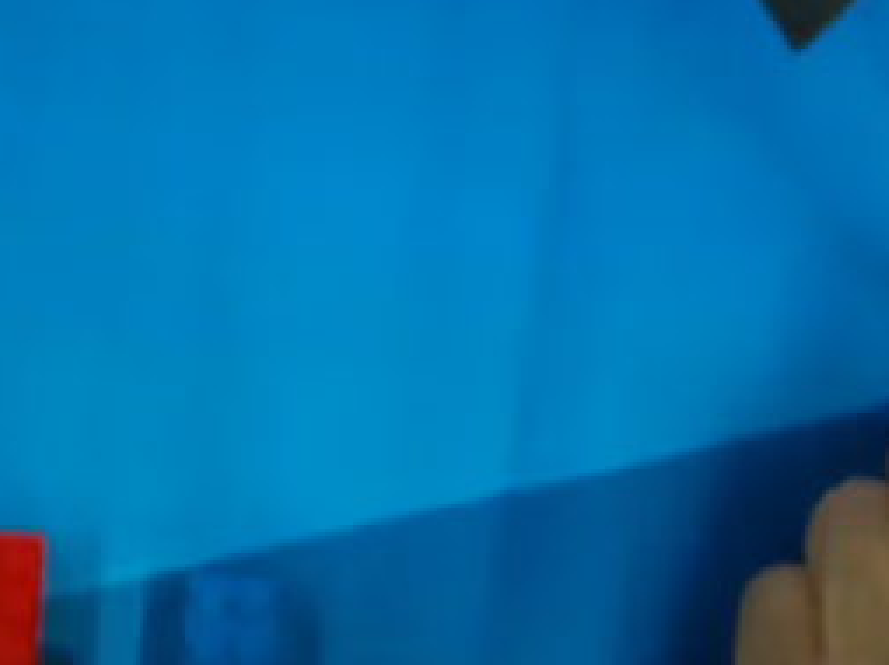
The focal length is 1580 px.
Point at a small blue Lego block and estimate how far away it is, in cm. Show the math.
Pixel: (229, 628)
Endpoints: (180, 658), (274, 658)
Size in pixels = 274 - 180 = 94 px
Actual size ~ 1.7 cm
Depth = focal length * actual size / size in pixels = 1580 * 1.7 / 94 = 28.6 cm
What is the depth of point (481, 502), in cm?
29.5
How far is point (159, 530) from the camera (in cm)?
29.0
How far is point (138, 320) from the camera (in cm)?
29.3
